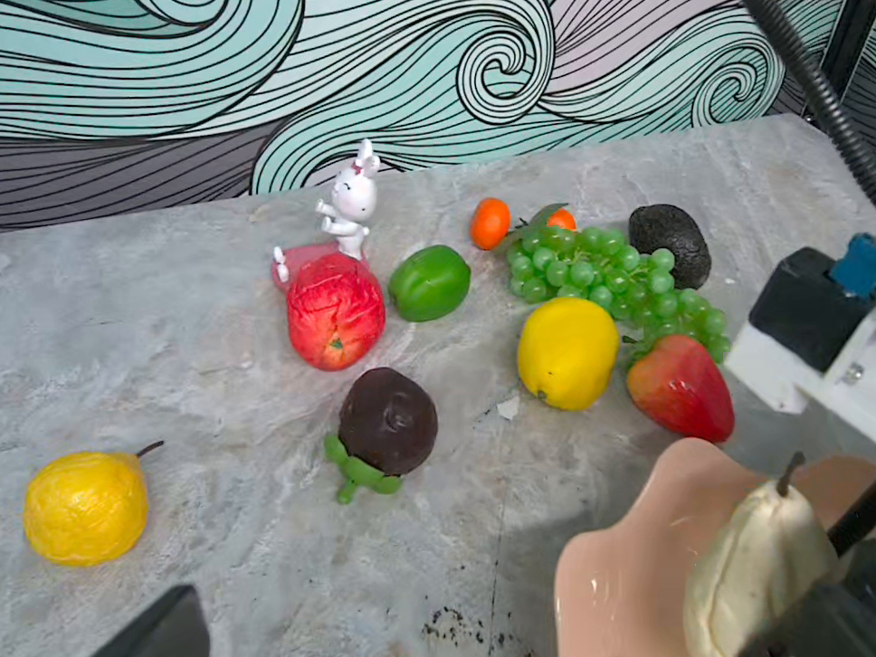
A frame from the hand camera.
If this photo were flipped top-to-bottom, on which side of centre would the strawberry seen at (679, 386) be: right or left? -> Right
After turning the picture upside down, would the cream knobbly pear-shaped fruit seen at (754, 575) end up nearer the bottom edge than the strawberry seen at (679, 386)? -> No
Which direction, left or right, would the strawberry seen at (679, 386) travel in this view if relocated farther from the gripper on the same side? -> Right
